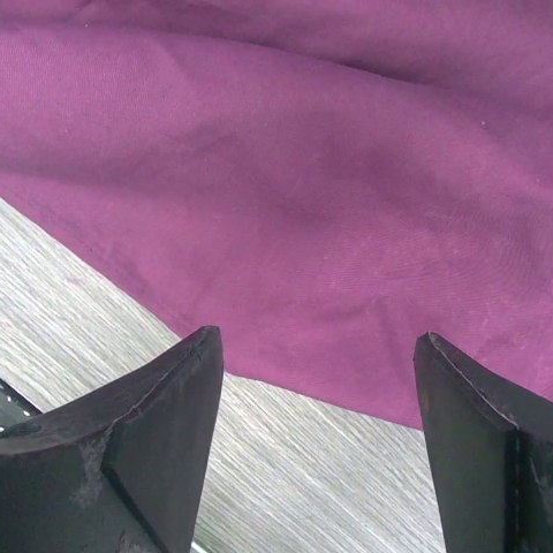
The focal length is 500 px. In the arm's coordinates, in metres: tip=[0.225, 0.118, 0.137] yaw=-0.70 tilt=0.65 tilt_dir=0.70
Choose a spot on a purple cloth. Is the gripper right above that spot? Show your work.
Purple cloth: at (348, 173)
Going straight down, the gripper lands at: (290, 262)
Offset right in the image ≈ 0.026 m
Offset up in the image ≈ 0.048 m
Image right, in the arm's axes = (cos(yaw), sin(yaw)) = (cos(-0.70), sin(-0.70)) = (0.765, -0.644)
Image up, in the arm's axes = (-sin(yaw), cos(yaw)) = (0.644, 0.765)
Move = offset right × image right + offset up × image up = 0.026 × (0.765, -0.644) + 0.048 × (0.644, 0.765) = (0.051, 0.020) m
Goal = tip + move = (0.225, 0.118) + (0.051, 0.020) = (0.276, 0.138) m
Distance to move = √(0.051² + 0.020²) = 0.055 m
Lined up (within 0.02 m)? 0.055 ≥ 0.02, so no
